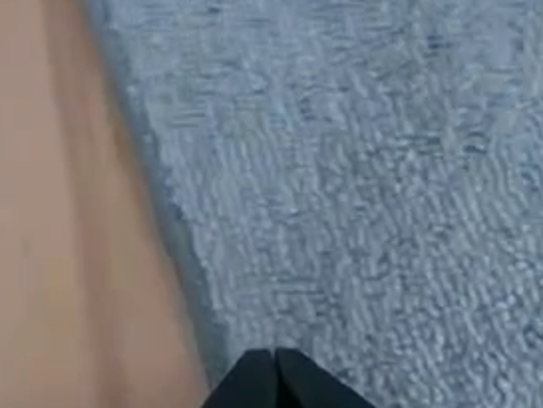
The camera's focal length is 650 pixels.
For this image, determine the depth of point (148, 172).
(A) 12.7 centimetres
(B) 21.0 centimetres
A
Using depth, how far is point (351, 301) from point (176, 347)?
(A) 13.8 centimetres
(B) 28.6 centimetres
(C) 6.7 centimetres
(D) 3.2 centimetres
D
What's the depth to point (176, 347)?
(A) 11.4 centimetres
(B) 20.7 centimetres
A
